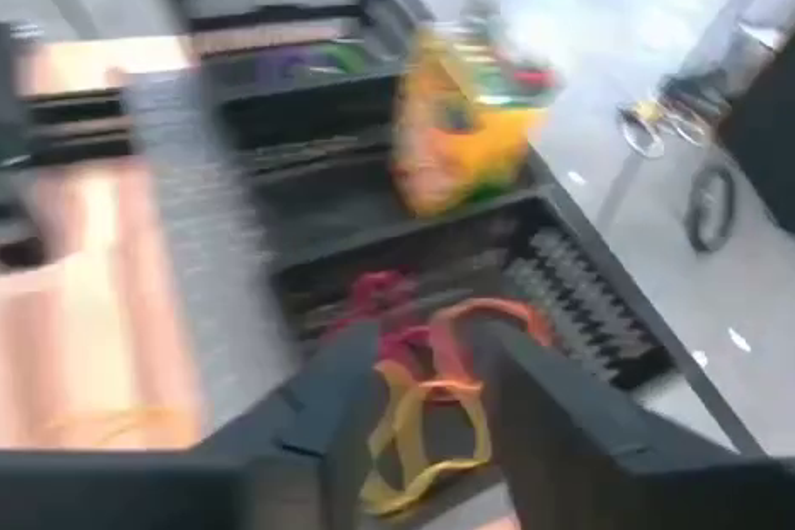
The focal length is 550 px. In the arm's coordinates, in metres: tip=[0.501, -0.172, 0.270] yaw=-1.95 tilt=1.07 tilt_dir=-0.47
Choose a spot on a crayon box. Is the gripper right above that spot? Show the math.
Crayon box: at (463, 125)
Spot straight below the gripper: below the image
Offset right in the image ≈ 0.039 m
Offset up in the image ≈ 0.167 m
Image right, in the arm's axes = (cos(yaw), sin(yaw)) = (cos(-1.95), sin(-1.95)) = (-0.370, -0.929)
Image up, in the arm's axes = (-sin(yaw), cos(yaw)) = (0.929, -0.370)
Move = offset right × image right + offset up × image up = 0.039 × (-0.370, -0.929) + 0.167 × (0.929, -0.370) = (0.141, -0.098) m
New position = tip + move = (0.501, -0.172) + (0.141, -0.098) = (0.642, -0.270) m
Length of the move = √(0.141² + (-0.098)²) = 0.172 m
Lined up (within 0.02 m)? 0.172 ≥ 0.02, so no
